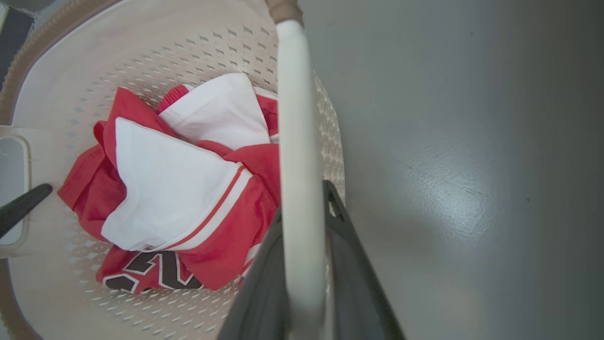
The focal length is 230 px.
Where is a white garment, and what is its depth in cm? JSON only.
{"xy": [214, 114], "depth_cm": 18.6}
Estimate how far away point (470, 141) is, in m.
0.18
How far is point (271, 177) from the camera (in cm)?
18.6
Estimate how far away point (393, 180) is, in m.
0.20
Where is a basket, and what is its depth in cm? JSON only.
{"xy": [149, 45], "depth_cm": 16.3}
